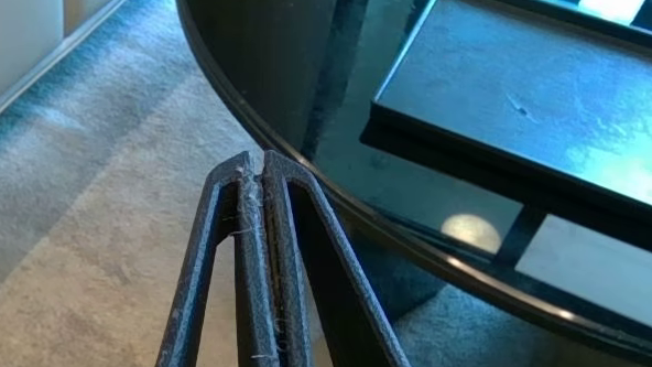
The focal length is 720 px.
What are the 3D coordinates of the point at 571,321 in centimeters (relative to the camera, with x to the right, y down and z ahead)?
(15.2, 8.9, 49.1)

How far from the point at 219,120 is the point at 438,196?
0.762 meters

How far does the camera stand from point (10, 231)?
1004 mm

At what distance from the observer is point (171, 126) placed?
1.231 metres

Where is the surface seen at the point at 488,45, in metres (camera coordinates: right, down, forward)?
(0.141, -0.123, 0.698)

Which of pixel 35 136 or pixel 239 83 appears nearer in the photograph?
pixel 239 83

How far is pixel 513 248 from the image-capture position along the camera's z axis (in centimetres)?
52.7

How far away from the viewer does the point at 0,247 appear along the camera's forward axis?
0.979m

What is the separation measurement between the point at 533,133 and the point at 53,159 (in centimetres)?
80.2

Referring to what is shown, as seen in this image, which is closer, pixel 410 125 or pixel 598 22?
pixel 410 125

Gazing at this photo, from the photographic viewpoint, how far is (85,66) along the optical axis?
1.319 m

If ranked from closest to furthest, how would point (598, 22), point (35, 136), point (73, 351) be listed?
point (598, 22)
point (73, 351)
point (35, 136)

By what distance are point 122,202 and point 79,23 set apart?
12.10 inches

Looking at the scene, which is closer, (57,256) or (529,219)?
(529,219)

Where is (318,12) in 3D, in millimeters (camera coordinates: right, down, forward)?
(-11, -161, 708)

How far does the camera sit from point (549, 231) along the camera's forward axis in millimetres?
545

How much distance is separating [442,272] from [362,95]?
18.6 centimetres

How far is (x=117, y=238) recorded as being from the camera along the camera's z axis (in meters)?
1.034

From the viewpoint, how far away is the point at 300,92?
61.4 centimetres

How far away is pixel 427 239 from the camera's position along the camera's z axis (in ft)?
1.696

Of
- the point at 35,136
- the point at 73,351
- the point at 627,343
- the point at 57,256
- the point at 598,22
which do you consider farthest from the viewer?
the point at 35,136

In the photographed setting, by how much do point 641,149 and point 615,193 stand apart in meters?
0.079

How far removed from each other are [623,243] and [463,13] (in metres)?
0.284
